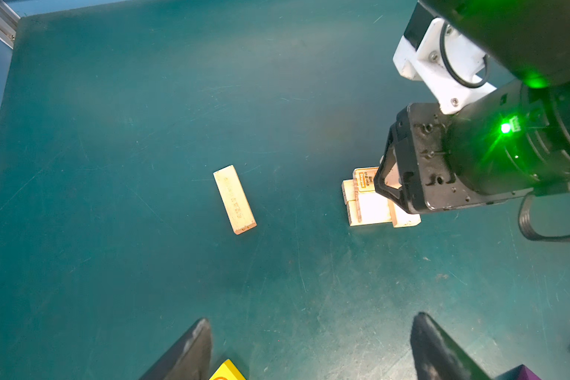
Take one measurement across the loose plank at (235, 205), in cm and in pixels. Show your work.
Real size ~ 7.7 cm
Edges: (222, 169), (246, 231)
Apparent size = sqrt((246 - 222)**2 + (231 - 169)**2) = 66 px
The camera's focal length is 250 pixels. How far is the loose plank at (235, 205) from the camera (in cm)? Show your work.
Depth = focal length * real size / apparent size = 250 * 7.7 / 66 = 29.2 cm
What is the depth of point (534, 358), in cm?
25.2
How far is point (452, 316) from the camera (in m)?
0.264
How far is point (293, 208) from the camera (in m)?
0.301
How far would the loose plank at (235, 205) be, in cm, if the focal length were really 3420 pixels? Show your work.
Depth = focal length * real size / apparent size = 3420 * 7.7 / 66 = 399.0 cm
